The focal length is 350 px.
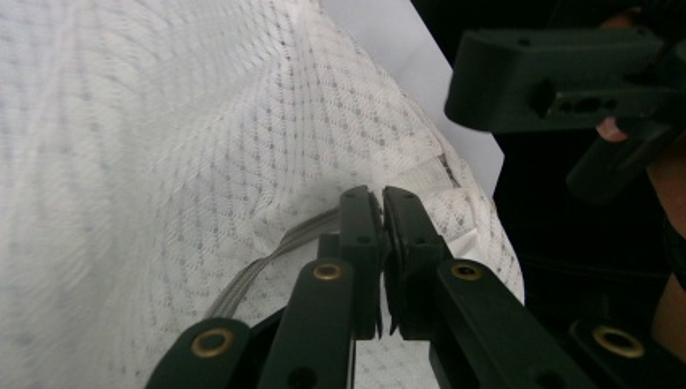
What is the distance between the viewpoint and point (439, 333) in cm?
7.2

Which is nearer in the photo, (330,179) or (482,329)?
(482,329)

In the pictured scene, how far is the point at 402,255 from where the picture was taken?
77mm

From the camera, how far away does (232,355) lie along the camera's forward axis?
5.6cm

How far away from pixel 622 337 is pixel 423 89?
221 mm

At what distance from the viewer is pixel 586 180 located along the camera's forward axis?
182 millimetres

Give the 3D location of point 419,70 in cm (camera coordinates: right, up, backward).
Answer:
(5.5, 9.1, -25.6)

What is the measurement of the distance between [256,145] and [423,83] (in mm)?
154

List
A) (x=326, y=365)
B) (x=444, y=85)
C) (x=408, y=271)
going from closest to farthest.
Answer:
(x=326, y=365) → (x=408, y=271) → (x=444, y=85)

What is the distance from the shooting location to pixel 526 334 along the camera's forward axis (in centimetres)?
5.5

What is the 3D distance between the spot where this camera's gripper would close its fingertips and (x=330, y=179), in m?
0.027

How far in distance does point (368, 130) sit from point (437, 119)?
0.144 meters

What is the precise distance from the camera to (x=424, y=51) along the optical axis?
26.7cm

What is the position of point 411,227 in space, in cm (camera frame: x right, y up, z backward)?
(1.6, -0.8, -8.3)

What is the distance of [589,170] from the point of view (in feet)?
0.587

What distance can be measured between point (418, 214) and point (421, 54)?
21.0cm

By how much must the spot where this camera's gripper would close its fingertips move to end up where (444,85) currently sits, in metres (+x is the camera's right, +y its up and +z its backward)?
(0.069, 0.094, -0.162)

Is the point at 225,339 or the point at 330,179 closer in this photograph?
the point at 225,339

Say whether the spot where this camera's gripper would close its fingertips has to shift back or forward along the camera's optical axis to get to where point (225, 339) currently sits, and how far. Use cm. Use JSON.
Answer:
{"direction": "back", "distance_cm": 5.4}

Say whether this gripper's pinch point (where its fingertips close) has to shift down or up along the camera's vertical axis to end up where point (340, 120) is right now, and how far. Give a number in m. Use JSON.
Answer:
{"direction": "up", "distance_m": 0.036}

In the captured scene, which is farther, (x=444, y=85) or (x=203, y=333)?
(x=444, y=85)

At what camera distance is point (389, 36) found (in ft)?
0.783

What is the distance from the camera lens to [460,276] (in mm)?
68

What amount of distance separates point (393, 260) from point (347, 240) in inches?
0.49

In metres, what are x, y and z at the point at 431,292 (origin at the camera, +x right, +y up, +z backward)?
(0.019, -0.021, -0.077)

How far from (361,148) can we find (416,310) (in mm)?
69

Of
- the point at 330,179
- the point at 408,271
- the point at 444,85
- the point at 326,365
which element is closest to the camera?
the point at 326,365
